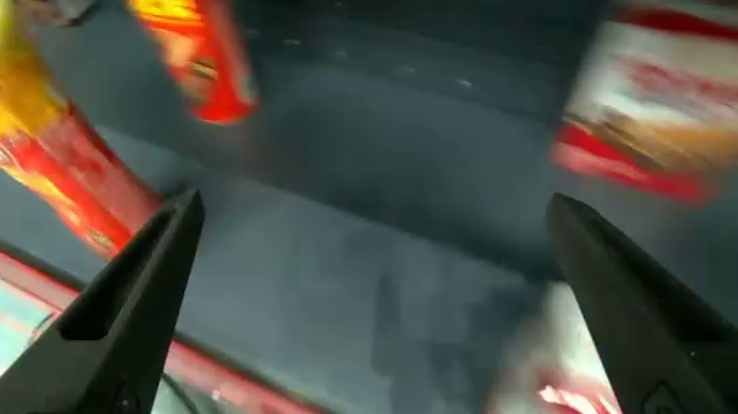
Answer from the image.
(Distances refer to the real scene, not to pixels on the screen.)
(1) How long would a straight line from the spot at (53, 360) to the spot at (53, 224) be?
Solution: Approx. 38.8 cm
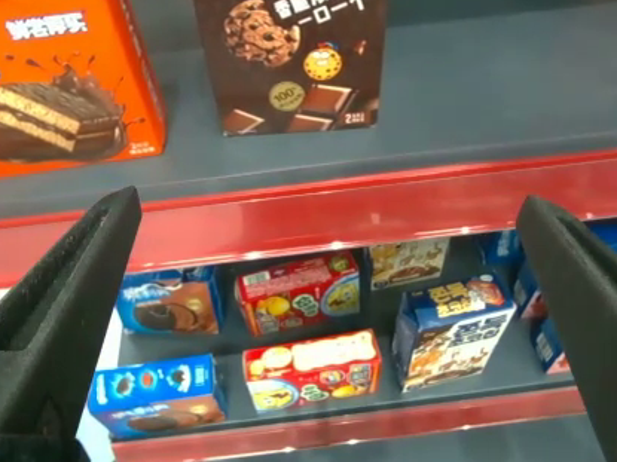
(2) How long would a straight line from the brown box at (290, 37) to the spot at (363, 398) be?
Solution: Approx. 42.3 cm
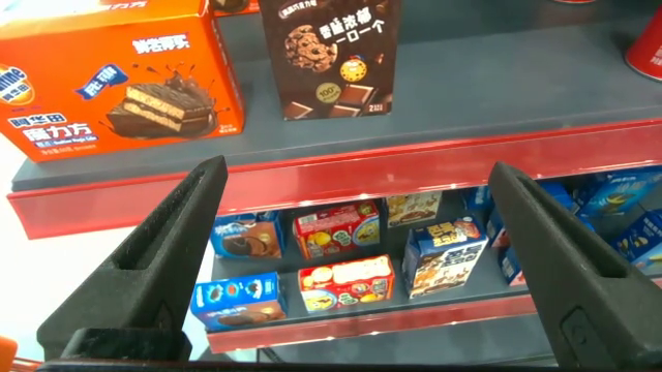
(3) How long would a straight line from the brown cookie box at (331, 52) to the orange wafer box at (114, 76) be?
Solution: Approx. 13.5 cm
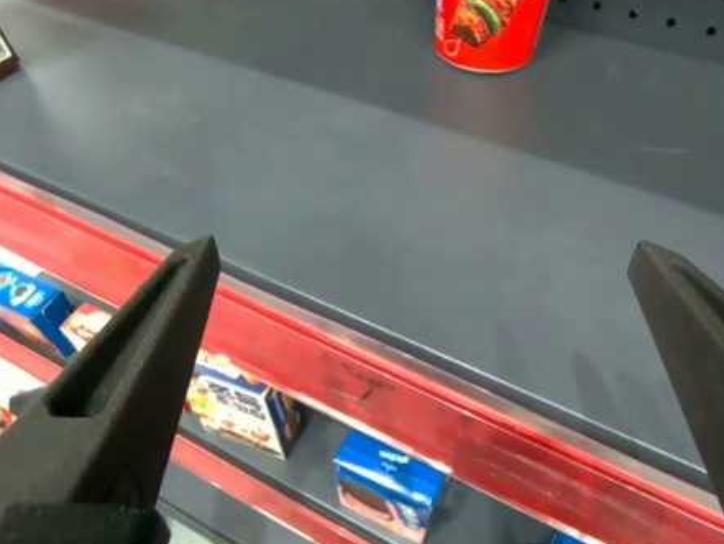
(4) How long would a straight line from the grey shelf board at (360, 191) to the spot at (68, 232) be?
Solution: Approx. 14.7 cm
